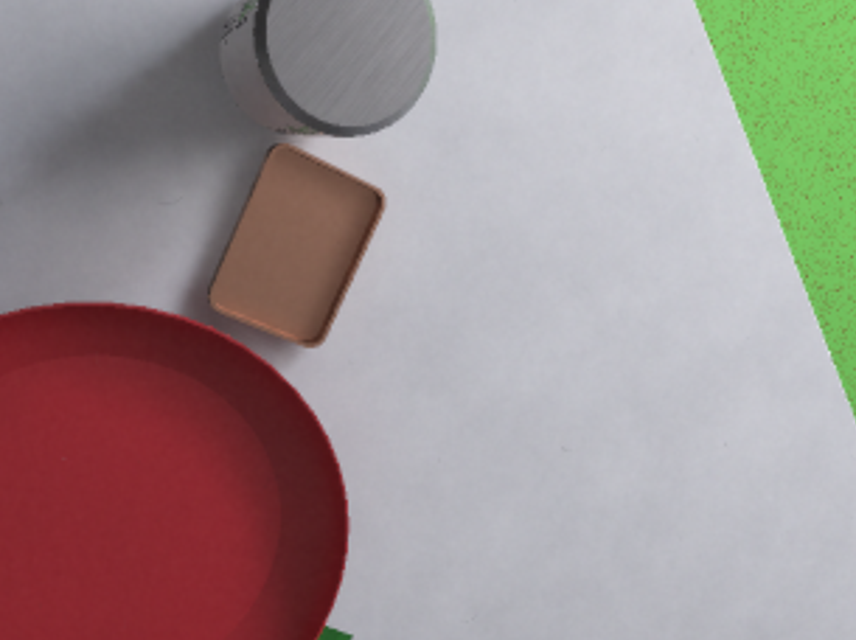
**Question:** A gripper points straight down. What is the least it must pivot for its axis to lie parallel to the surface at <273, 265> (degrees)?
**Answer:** 90

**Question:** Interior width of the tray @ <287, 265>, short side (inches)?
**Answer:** 2.5

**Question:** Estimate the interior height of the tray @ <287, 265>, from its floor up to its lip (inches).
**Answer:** 0.4

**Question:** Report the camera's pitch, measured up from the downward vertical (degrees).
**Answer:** 24

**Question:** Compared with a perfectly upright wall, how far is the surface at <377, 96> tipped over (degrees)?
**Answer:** 90

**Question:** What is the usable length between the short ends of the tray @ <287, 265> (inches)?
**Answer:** 3.5

